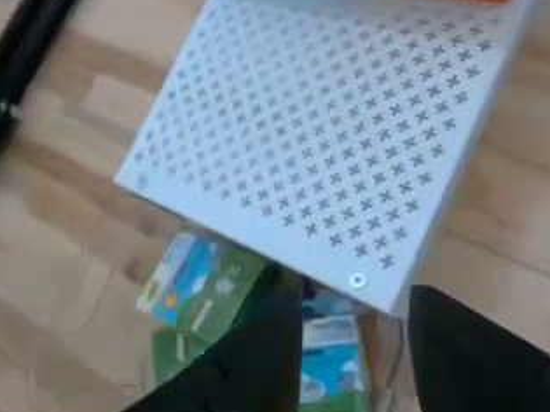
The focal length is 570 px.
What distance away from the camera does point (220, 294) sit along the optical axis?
1.399 ft

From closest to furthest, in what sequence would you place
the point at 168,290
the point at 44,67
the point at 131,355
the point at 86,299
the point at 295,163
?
the point at 295,163 → the point at 168,290 → the point at 131,355 → the point at 86,299 → the point at 44,67

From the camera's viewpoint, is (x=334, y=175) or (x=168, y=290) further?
(x=168, y=290)

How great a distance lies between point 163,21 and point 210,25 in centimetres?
25.5

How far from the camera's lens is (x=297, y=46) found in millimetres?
364

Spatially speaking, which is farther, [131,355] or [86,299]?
[86,299]

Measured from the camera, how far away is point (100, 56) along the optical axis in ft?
2.186

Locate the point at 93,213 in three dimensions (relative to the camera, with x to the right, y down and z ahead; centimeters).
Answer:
(-18.8, 0.8, 59.5)

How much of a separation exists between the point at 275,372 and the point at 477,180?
0.385 m

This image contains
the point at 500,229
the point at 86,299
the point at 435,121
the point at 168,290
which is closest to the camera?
the point at 435,121

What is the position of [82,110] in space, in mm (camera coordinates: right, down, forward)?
(-217, -108, 651)

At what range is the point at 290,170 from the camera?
337 mm

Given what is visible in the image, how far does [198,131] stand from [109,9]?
1.276 feet

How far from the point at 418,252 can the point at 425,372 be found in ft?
0.665

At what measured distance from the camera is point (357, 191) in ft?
1.028

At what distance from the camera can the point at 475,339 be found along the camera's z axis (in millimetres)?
78

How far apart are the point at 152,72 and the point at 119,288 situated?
0.235m

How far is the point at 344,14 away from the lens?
0.356 meters

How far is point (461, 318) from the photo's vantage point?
3.36 inches

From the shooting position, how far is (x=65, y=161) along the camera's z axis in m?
0.639

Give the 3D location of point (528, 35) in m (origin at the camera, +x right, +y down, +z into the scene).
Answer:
(0.201, -0.135, 0.439)

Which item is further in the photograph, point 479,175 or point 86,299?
point 86,299

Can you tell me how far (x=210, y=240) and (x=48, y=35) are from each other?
40.3 centimetres
